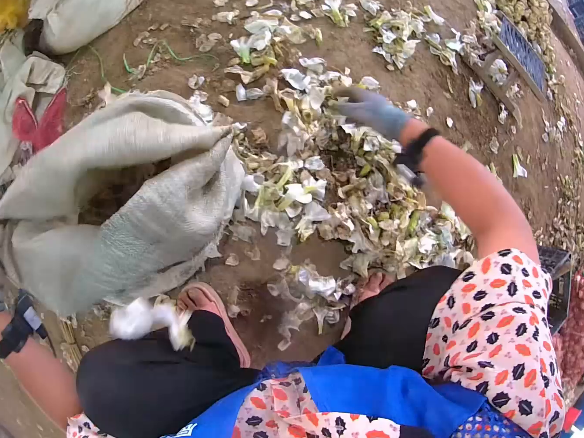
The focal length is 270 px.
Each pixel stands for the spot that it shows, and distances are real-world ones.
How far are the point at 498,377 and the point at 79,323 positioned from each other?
3.084ft

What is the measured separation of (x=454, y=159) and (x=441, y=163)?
0.071 ft

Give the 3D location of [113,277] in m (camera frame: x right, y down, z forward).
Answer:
(-0.249, 0.083, 0.307)

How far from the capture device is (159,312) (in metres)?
0.28

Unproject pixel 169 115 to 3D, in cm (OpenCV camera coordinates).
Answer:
(-20.5, -17.1, 38.7)

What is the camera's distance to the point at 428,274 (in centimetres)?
31.1

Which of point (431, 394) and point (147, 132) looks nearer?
point (431, 394)

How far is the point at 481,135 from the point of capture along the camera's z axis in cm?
68.7

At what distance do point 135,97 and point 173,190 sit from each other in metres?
0.20

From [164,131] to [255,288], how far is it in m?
0.42

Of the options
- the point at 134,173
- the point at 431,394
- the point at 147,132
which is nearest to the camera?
the point at 431,394

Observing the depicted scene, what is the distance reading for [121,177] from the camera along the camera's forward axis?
41.0cm

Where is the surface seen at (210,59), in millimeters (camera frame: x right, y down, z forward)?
(-213, -412, 579)

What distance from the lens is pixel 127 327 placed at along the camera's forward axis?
0.749ft

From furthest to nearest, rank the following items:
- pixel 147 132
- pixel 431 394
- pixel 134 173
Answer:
pixel 134 173 → pixel 147 132 → pixel 431 394

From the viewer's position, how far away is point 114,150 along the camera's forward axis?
271 mm

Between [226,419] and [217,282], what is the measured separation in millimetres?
446

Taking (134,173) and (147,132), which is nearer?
(147,132)

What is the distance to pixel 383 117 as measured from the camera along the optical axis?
1.262ft

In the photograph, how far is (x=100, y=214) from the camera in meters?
0.38

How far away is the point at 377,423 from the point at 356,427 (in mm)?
14

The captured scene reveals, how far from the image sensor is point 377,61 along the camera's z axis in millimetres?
628
